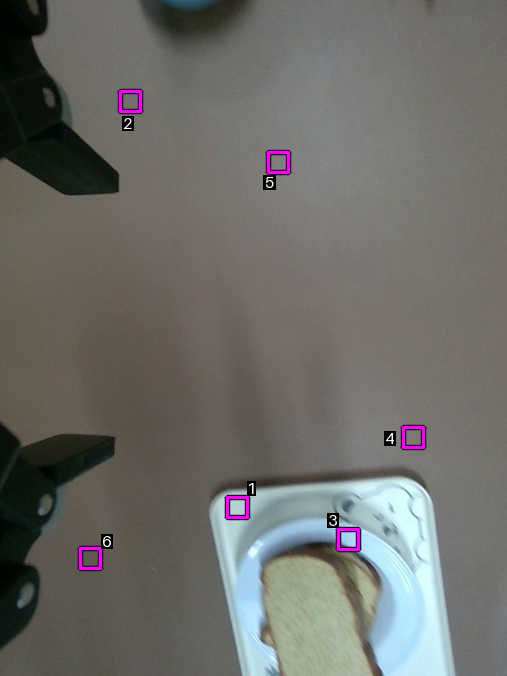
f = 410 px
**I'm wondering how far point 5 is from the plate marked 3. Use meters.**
0.436 m.

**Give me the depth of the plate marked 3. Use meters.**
0.470 m.

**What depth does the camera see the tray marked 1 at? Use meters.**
0.521 m.

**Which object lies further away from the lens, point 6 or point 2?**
Point 6.

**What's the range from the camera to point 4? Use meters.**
0.472 m.

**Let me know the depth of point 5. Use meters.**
0.454 m.

